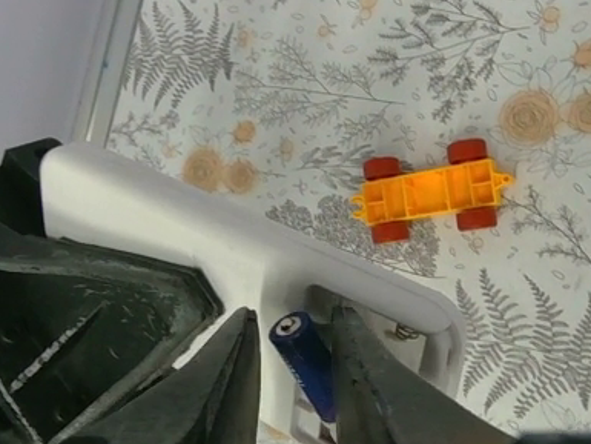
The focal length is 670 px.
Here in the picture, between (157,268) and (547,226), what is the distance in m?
0.350

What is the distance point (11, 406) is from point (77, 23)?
0.586 metres

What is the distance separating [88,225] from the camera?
0.626 ft

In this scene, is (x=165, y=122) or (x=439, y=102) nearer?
(x=439, y=102)

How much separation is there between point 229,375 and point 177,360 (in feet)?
0.237

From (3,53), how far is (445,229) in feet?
1.488

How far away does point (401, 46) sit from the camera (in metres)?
0.509

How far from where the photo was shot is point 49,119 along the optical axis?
0.711m

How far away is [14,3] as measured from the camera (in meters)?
0.635

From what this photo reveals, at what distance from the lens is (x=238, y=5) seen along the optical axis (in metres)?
0.583

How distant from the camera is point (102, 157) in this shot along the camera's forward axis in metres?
0.191

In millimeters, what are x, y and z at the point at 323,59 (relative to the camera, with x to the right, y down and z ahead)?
(22, -131, 541)

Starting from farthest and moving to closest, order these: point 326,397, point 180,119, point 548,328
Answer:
point 180,119
point 548,328
point 326,397

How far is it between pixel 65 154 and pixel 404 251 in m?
0.346

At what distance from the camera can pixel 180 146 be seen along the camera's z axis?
23.90 inches

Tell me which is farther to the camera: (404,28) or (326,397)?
(404,28)

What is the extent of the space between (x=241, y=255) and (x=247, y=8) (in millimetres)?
462

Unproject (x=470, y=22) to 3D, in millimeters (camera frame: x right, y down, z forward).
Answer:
(127, -144, 484)

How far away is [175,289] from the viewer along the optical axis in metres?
0.165

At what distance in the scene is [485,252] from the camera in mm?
472

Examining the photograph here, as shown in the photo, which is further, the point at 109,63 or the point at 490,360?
the point at 109,63

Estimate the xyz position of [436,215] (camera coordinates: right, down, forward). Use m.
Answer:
(0.104, -0.004, 0.489)

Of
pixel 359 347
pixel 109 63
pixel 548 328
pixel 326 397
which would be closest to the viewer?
pixel 359 347
